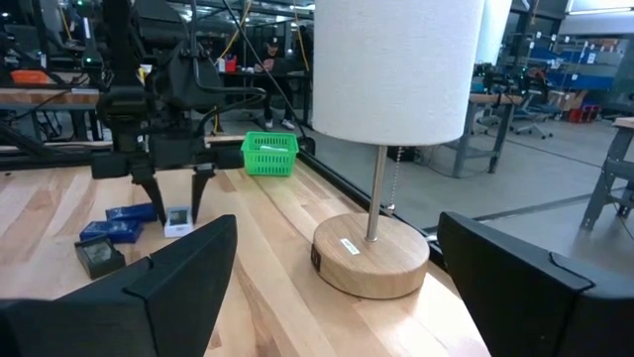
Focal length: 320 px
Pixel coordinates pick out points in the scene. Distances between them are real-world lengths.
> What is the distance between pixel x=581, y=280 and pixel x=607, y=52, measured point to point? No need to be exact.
The distance is about 656 cm.
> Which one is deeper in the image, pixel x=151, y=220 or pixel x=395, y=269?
The farther one is pixel x=151, y=220.
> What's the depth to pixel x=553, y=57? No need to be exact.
Somewhere near 469 cm.
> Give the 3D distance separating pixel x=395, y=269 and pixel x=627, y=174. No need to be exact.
Looks like 257 cm.
